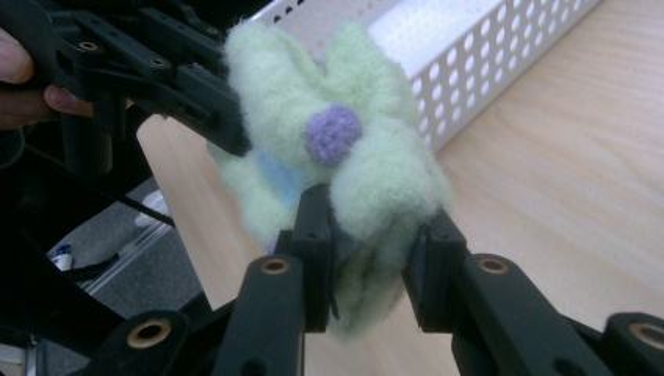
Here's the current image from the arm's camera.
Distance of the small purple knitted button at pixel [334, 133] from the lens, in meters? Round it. I'd estimate 0.08 meters.
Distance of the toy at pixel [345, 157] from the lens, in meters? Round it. I'd estimate 0.08 meters.
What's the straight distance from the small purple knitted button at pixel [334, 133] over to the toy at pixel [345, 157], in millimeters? ~6 millimeters
